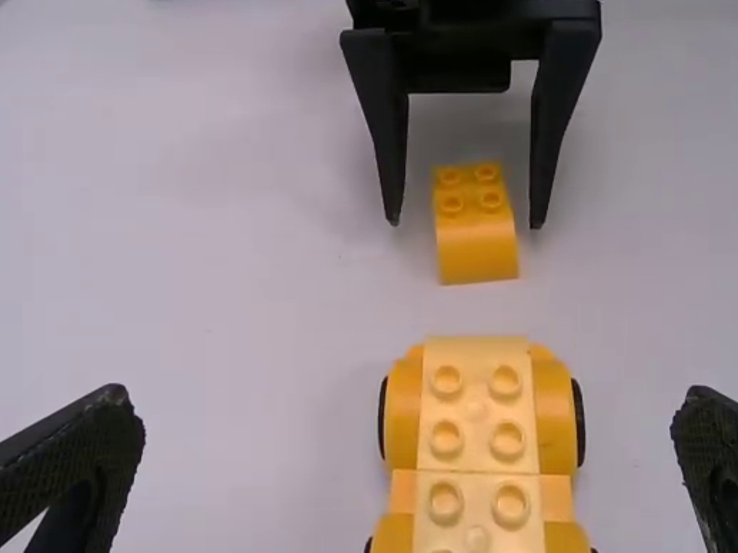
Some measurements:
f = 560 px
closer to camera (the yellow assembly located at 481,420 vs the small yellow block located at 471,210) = The yellow assembly.
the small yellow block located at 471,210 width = 3.0 cm.
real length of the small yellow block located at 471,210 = 5.0 cm.
